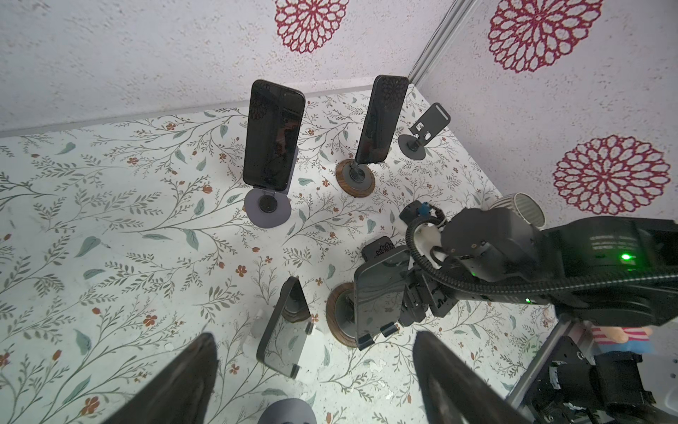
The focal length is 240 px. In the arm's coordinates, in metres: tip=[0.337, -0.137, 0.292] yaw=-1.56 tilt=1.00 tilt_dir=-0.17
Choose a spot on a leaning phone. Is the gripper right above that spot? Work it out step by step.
Leaning phone: pixel (283, 330)
Where the gripper would land: (275, 351)
Offset right in the picture ~ 0.005 m
Offset up in the picture ~ 0.016 m
Picture right, in the arm's axes = (cos(yaw), sin(yaw)) = (cos(-1.56), sin(-1.56)) = (0.011, -1.000)
Picture up, in the arm's axes = (-sin(yaw), cos(yaw)) = (1.000, 0.011)
Move = offset right * picture right + offset up * picture up = 0.005 * (0.011, -1.000) + 0.016 * (1.000, 0.011) = (0.016, -0.005) m
New position = tip + move = (0.337, -0.137) + (0.016, -0.005) = (0.353, -0.142) m
Length of the move = sqrt(0.016**2 + (-0.005)**2) = 0.017 m
Lined up (within 0.02 m)? 0.017 < 0.02, so yes
